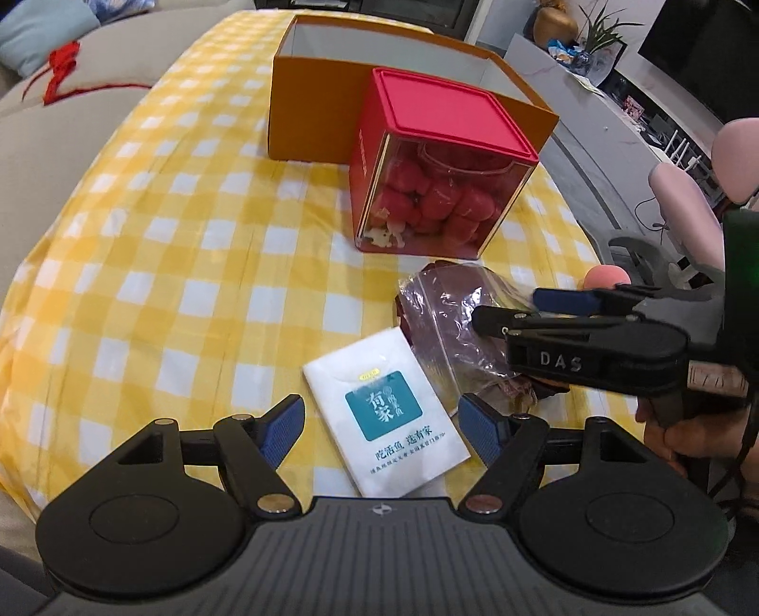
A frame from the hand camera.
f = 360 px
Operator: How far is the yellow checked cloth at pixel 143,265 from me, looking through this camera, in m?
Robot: 0.234 m
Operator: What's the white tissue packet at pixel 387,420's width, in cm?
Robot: 6.8 cm
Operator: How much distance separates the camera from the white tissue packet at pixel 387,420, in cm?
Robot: 20.4 cm
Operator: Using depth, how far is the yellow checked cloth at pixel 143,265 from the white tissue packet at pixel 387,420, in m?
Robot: 0.220 m
